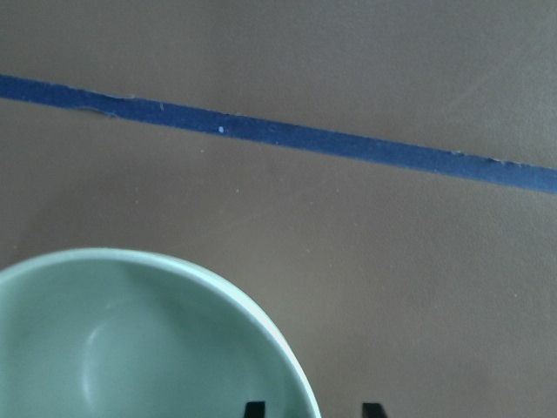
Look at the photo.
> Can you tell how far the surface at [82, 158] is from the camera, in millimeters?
175 mm
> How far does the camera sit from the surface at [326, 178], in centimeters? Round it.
17 cm
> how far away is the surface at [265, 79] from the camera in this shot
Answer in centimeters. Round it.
17 cm
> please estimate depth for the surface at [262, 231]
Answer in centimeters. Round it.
17 cm
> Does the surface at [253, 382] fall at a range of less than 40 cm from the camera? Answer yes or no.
Yes
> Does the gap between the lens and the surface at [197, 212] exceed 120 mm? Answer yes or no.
Yes
